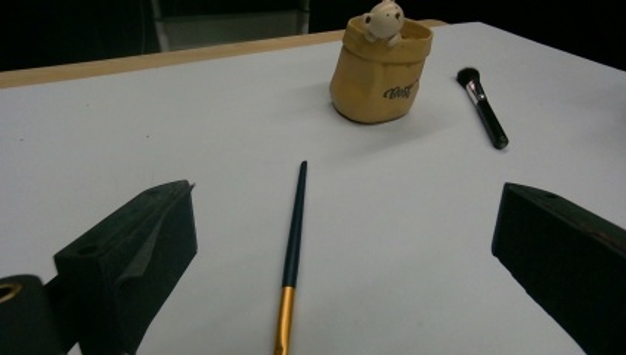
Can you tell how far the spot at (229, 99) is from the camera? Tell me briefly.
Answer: Looks like 31.7 cm.
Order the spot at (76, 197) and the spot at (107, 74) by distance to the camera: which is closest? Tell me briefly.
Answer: The spot at (76, 197), it seems.
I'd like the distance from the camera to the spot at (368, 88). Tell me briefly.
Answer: Around 27.6 cm.
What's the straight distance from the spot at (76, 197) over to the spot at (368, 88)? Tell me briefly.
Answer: Just about 23.0 cm.
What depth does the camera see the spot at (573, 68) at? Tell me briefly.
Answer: Depth: 46.2 cm.
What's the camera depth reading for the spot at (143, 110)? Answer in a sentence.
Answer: It's 29.0 cm away.
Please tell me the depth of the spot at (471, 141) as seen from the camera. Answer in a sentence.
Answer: The camera is 29.4 cm from the spot at (471, 141).
